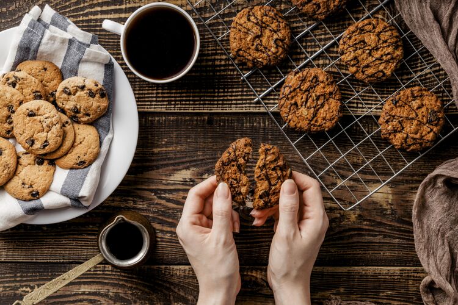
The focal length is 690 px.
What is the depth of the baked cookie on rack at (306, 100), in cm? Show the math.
Opposite edges: (310, 68), (310, 132)
True size ≈ 7.8 cm
Size in pixels = 132 - 68 = 64 px
Distance = focal length × true size / size in pixels = 690 × 7.8 / 64 = 84.1 cm
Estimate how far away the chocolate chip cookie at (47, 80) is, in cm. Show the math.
Opposite edges: (18, 64), (54, 99)
True size ≈ 6.0 cm
Size in pixels = √((54 - 18)² + (99 - 64)²) = 50 px
Distance = focal length × true size / size in pixels = 690 × 6.0 / 50 = 82.8 cm
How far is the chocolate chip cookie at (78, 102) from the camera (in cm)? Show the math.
Opposite edges: (55, 100), (109, 100)
True size ≈ 6.3 cm
Size in pixels = 109 - 55 = 54 px
Distance = focal length × true size / size in pixels = 690 × 6.3 / 54 = 80.5 cm
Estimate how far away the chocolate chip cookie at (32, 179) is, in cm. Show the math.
Opposite edges: (39, 157), (20, 200)
True size ≈ 5.6 cm
Size in pixels = √((39 - 20)² + (200 - 157)²) = 47 px
Distance = focal length × true size / size in pixels = 690 × 5.6 / 47 = 82.2 cm
